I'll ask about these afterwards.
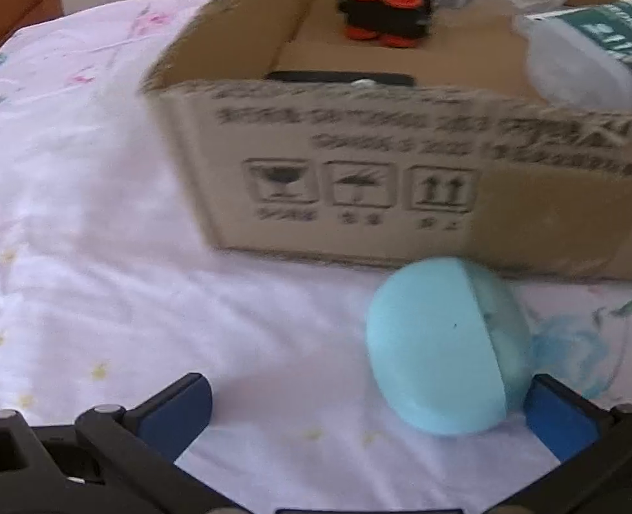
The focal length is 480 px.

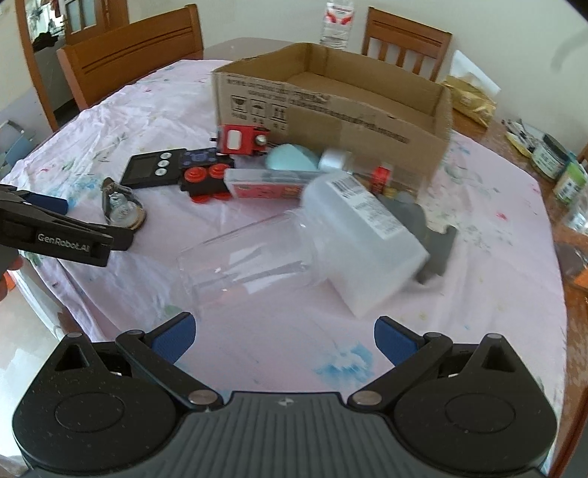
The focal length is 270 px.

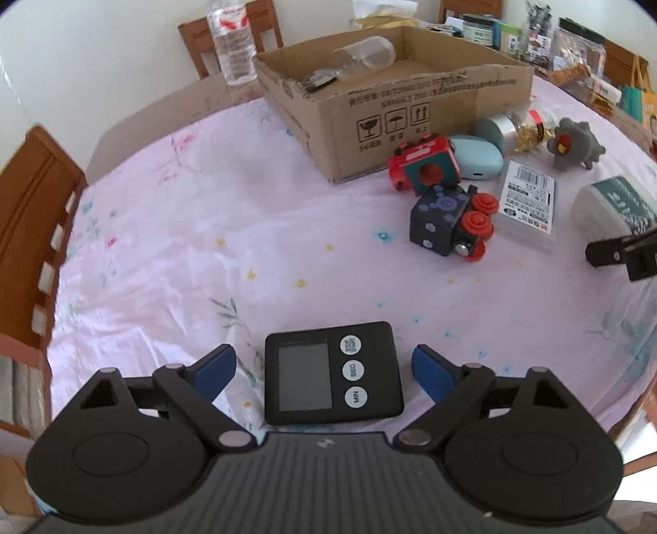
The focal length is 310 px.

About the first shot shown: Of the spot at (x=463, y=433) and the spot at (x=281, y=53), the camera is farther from the spot at (x=281, y=53).
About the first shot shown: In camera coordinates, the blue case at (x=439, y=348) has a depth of 13 cm.
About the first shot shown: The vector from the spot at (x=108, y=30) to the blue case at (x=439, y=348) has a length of 33 cm.
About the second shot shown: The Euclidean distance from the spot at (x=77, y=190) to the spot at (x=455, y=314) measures 39 cm.
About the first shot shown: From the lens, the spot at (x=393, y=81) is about 20 cm away.
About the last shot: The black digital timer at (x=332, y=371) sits 15 cm from the camera.
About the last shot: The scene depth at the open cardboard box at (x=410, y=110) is 21 cm.
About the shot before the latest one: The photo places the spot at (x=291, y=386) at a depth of 15 cm.
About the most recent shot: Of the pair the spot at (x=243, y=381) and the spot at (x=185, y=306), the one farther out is the spot at (x=185, y=306).
